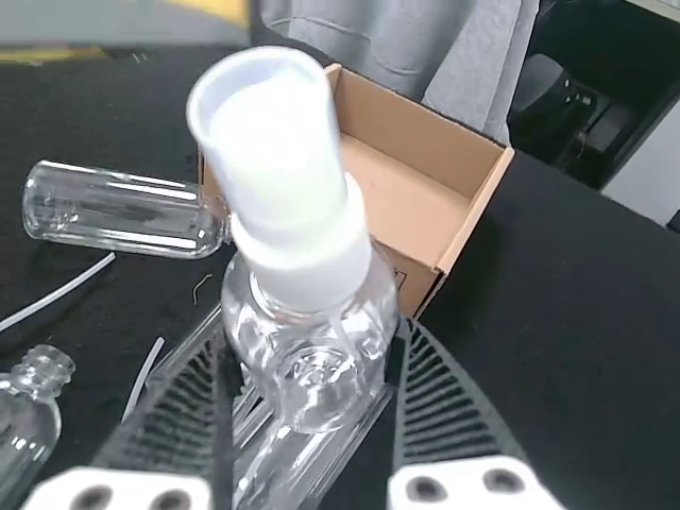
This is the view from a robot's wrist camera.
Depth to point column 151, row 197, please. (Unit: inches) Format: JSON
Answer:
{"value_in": 10.2}
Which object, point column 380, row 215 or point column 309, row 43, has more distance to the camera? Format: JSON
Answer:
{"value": "point column 309, row 43"}
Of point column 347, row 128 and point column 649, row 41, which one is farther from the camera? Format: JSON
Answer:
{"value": "point column 649, row 41"}
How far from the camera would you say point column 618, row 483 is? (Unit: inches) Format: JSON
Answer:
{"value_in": 9.4}
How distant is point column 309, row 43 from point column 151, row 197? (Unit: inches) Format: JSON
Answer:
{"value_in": 18.1}
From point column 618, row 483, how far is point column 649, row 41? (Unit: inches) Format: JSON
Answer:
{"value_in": 53.6}
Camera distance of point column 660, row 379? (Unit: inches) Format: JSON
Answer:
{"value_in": 11.4}
